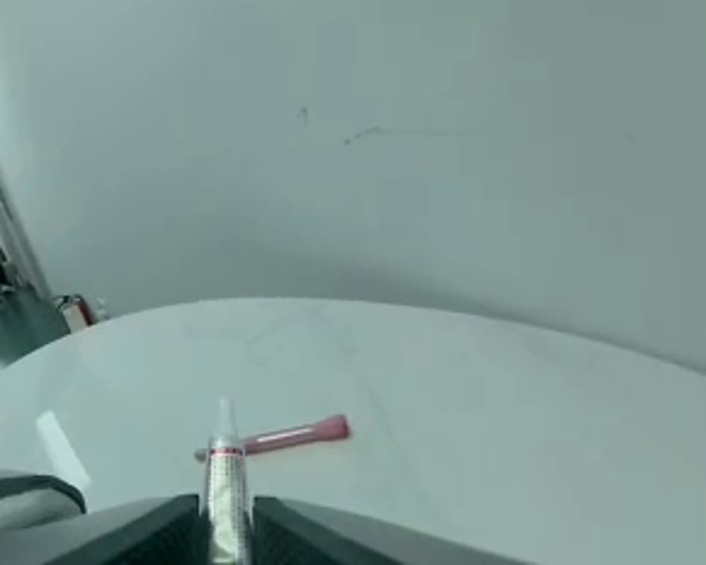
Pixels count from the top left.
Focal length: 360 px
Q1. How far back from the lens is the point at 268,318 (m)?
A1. About 0.420m.

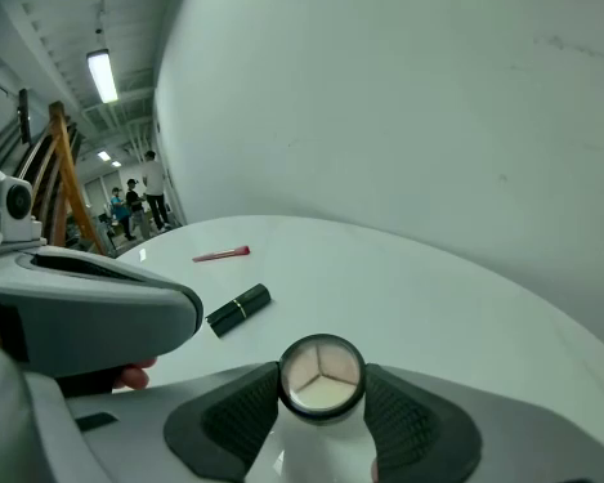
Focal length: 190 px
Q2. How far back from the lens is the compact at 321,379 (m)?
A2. About 0.083m.

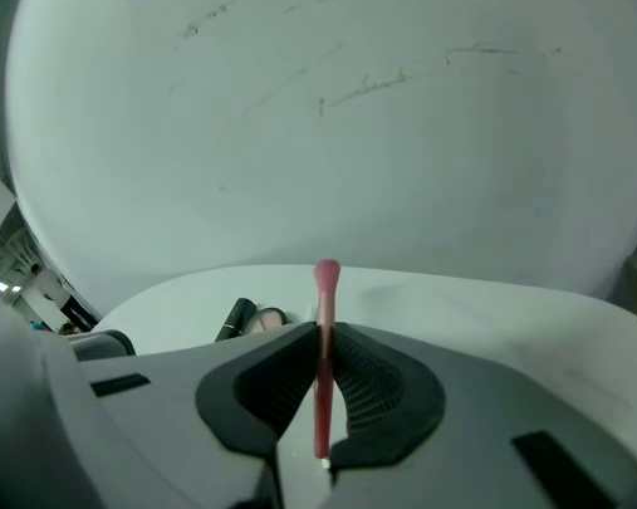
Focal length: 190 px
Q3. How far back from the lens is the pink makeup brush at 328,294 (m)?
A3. About 0.126m.

